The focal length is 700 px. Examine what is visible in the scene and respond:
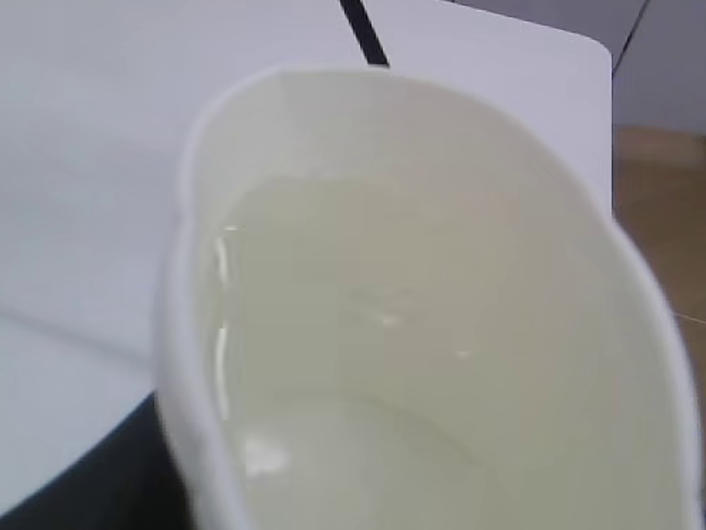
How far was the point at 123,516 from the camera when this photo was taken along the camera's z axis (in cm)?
7.7

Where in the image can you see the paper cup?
(452, 347)

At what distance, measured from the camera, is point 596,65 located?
0.60m

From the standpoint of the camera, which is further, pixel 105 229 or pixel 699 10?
pixel 699 10

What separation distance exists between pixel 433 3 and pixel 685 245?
1.29 m

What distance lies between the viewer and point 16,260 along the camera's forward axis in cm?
36.0

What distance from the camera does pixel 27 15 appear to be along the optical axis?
1.722ft

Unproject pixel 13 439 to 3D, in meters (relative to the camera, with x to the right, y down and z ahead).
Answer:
(-0.141, 0.072, 0.295)

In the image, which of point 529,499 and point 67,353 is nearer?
point 529,499

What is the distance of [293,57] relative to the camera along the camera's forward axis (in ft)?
1.77

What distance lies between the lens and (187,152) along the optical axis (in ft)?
1.44

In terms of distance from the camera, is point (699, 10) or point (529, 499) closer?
point (529, 499)

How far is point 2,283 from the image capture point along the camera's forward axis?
34.9cm

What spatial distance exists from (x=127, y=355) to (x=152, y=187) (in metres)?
0.12

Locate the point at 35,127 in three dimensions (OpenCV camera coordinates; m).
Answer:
(-0.199, -0.086, 0.435)

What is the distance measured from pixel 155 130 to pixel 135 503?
403 millimetres

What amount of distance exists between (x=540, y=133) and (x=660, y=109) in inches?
63.75

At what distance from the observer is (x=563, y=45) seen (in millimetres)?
622
